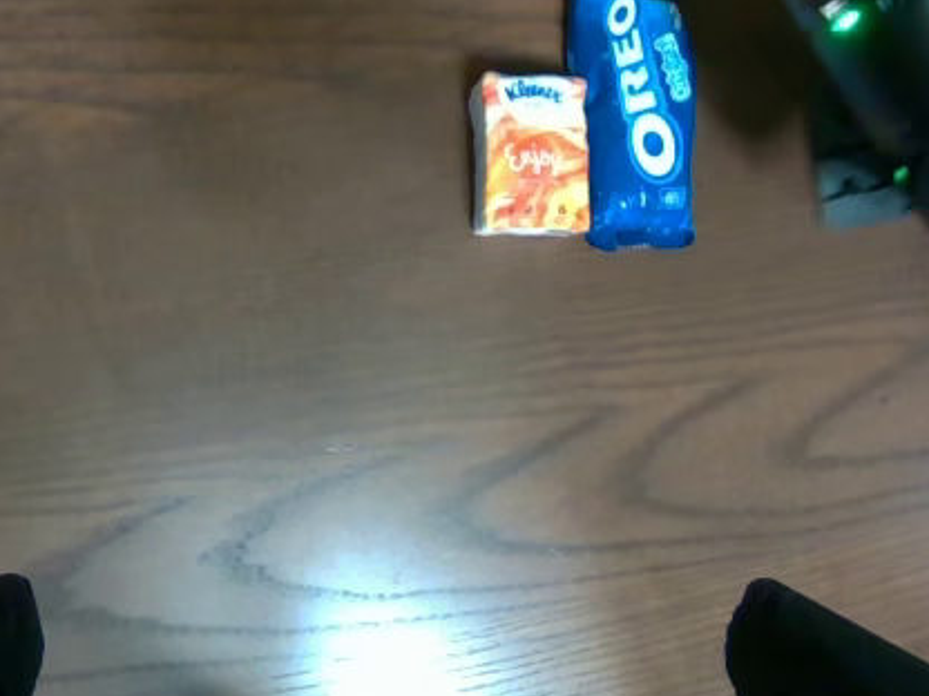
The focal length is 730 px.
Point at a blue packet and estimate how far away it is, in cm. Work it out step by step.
Location: (630, 56)
Endpoints: (586, 105), (693, 105)
Size in pixels = 693 − 586 = 107 px
Physical size ≈ 5.0 cm
Depth = focal length × physical size / size in pixels = 730 × 5.0 / 107 = 34.1 cm
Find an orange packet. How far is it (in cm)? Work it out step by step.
Location: (525, 108)
Endpoints: (529, 76), (532, 232)
Size in pixels = √((532 − 529)² + (232 − 76)²) = 156 px
Physical size ≈ 7.2 cm
Depth = focal length × physical size / size in pixels = 730 × 7.2 / 156 = 33.7 cm
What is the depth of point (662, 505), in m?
0.390
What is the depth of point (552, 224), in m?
0.346
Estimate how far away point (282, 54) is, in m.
0.350
